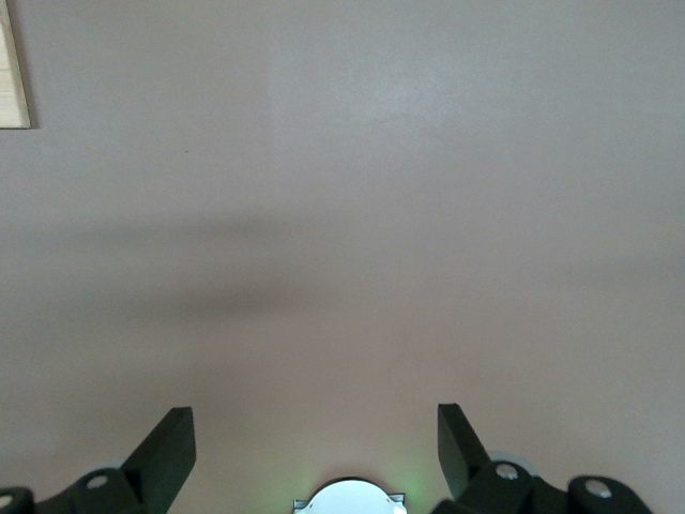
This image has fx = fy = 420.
Pixel 186,485 closer than pixel 546,495? (Y/N)
N.

From the camera, how far is pixel 61,227? (Unit: cm) Use a full sentence.
In this image, the depth of pixel 61,227 is roughly 54.1 centimeters.

Give the depth of pixel 122,352 relative to the camera. (Unit: cm) Use a full sentence.
Pixel 122,352 appears at a camera distance of 59.1 centimeters.

camera to pixel 620,302 distance pls
(Unit: cm) Use a full sentence.
Looking through the camera, pixel 620,302 is about 62.0 centimeters away.

Judging from the image, how far is pixel 66,425 from pixel 620,302? (Unit: cm) Use a full sentence.
The actual distance between pixel 66,425 and pixel 620,302 is close to 85.2 centimeters.

Pixel 71,437: more than 40 centimeters from the lens or not? (Y/N)
Y.

From the camera, how far is pixel 66,425? (Unit: cm) Use a full sentence.
From the look of it, pixel 66,425 is 61.4 centimeters from the camera.

